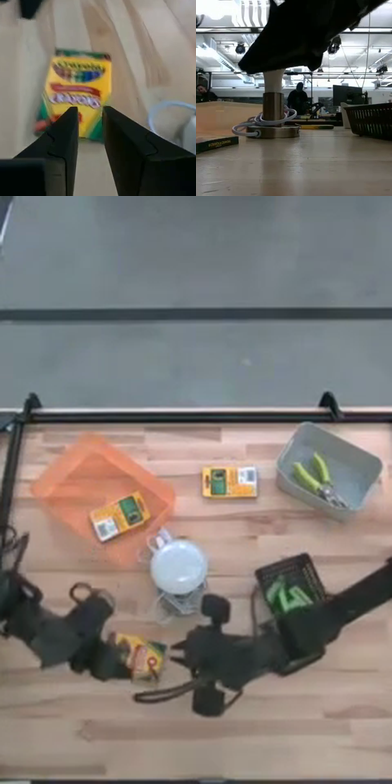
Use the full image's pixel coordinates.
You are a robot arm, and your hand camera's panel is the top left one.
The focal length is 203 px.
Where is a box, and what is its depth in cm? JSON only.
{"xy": [76, 94], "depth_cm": 20.8}
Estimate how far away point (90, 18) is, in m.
0.302
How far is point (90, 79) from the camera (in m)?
0.220
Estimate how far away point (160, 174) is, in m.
0.051
